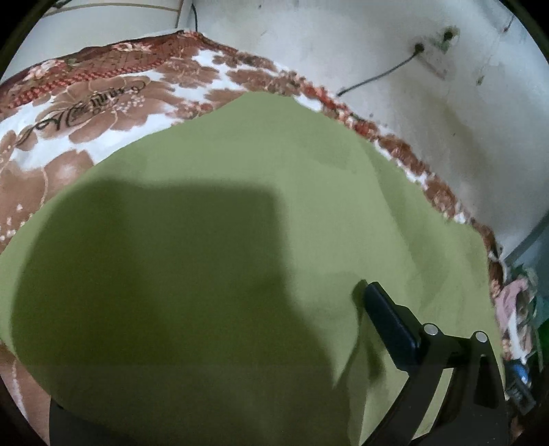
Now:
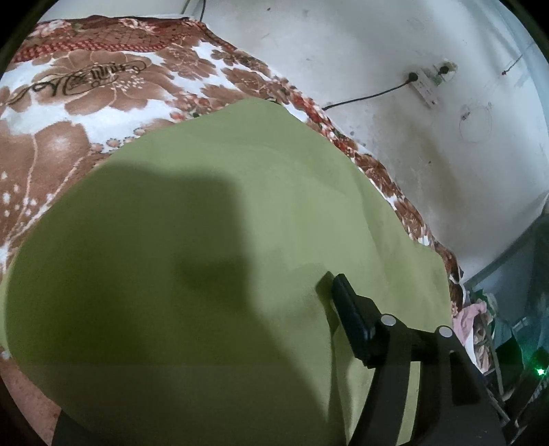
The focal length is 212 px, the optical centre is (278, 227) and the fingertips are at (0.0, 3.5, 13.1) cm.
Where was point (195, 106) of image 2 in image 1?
[197, 112]
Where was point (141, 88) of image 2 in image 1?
[142, 106]
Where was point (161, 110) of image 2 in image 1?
[162, 123]
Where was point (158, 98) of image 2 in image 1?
[158, 112]
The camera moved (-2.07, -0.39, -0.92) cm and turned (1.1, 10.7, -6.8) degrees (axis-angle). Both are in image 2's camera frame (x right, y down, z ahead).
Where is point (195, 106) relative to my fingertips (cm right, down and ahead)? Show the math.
In image 1: (197, 112)
Lens distortion: too large to triangulate
Estimated depth ≈ 21.1 cm
Right of the camera ≈ -10.0 cm
Down from the camera ≈ -14.7 cm
Offset = (right, down, depth) - fingertips = (-10.0, -14.7, 21.1) - (0.0, 3.5, 13.1) = (-10.0, -18.2, 8.0) cm
Between the fingers? no
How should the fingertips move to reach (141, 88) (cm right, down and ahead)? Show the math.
In image 1: (142, 106)
Lens distortion: too large to triangulate
Estimated depth ≈ 16.0 cm
Right of the camera ≈ -15.2 cm
Down from the camera ≈ -15.5 cm
Offset = (right, down, depth) - fingertips = (-15.2, -15.5, 16.0) - (0.0, 3.5, 13.1) = (-15.2, -19.0, 2.9) cm
Between the fingers? no
